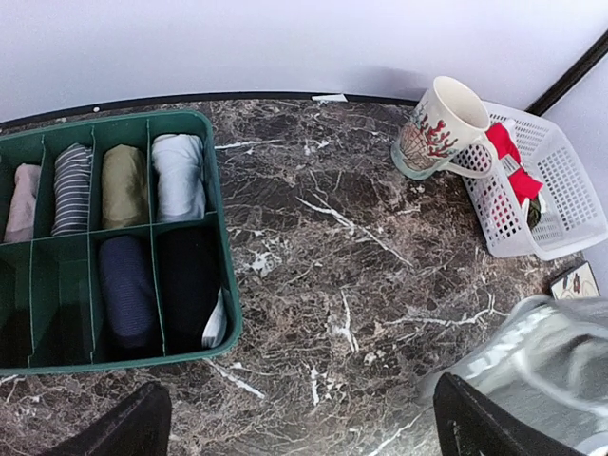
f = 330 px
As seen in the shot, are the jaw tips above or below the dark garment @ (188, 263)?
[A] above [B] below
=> B
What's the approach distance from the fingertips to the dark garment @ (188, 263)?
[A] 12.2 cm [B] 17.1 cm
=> B
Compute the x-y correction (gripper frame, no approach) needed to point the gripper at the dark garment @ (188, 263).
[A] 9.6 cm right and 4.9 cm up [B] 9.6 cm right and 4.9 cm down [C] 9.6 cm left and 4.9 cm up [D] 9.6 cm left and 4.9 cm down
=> D
